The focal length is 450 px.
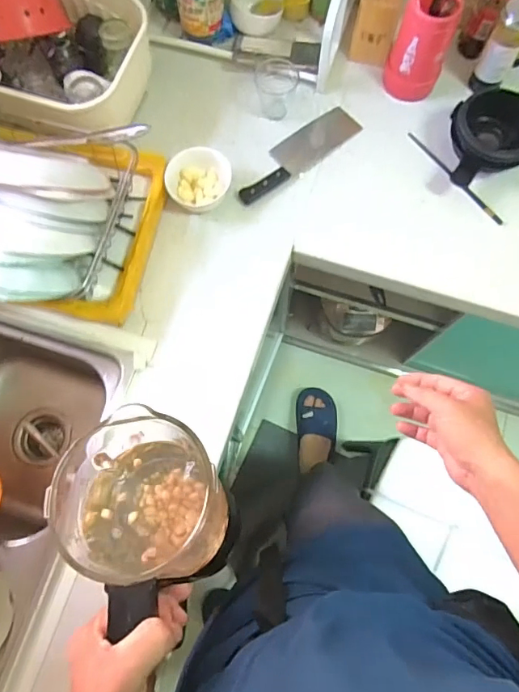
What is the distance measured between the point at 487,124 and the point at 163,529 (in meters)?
0.829

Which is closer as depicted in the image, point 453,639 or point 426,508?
point 453,639

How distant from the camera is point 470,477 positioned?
17.97 inches

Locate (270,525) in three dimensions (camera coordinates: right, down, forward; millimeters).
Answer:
(27, 437, 1110)

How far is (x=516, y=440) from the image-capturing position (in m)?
1.396

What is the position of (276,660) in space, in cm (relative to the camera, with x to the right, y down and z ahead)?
(1.2, 23.2, 33.5)

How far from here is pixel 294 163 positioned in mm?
819

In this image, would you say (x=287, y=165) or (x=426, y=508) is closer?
(x=287, y=165)

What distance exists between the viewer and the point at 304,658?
1.045 feet

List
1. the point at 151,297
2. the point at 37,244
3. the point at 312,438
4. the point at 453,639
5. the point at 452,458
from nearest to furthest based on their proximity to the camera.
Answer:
1. the point at 453,639
2. the point at 452,458
3. the point at 37,244
4. the point at 151,297
5. the point at 312,438

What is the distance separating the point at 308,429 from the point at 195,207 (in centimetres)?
77.2

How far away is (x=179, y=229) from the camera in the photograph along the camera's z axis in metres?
0.793

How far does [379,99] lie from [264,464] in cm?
101.0

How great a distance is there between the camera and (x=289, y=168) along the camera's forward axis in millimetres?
819

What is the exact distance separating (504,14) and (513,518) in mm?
774

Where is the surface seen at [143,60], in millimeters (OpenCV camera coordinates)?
(-200, -492, 782)

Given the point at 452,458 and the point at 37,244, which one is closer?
the point at 452,458

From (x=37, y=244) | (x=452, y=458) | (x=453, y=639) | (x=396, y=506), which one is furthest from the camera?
(x=396, y=506)

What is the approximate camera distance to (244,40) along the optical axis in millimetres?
847

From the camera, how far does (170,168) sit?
76.6cm

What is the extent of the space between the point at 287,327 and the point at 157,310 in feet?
2.322

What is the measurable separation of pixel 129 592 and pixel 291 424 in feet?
3.515

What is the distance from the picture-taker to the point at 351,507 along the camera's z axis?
66.5cm
